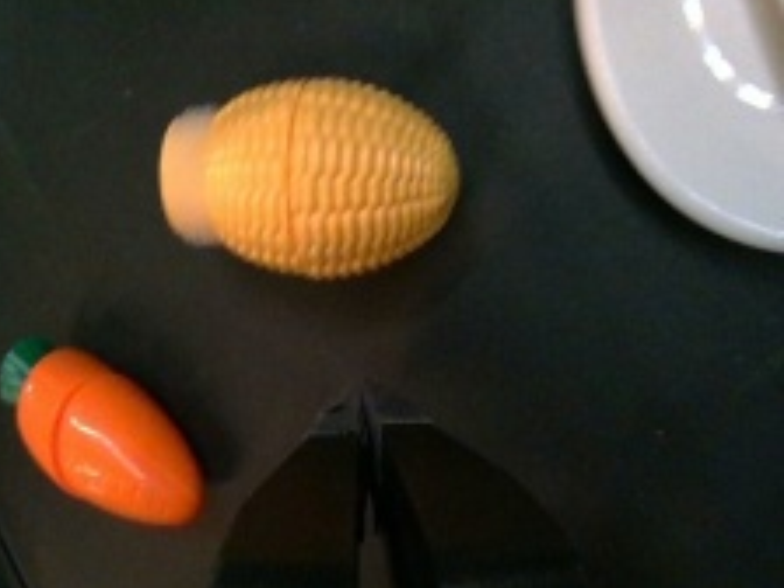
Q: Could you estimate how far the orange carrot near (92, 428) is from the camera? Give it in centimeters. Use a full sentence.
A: From the lens, the orange carrot near (92, 428) is about 17.8 centimeters away.
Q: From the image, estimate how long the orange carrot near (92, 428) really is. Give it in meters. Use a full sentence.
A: The physical length of the orange carrot near (92, 428) comes to roughly 0.076 meters.
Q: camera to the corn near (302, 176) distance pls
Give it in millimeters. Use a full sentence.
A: Seen from the camera, the corn near (302, 176) lies at a depth of 128 millimeters.
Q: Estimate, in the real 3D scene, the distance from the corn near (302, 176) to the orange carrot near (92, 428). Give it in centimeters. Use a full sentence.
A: From the corn near (302, 176) to the orange carrot near (92, 428) it is 10.1 centimeters.
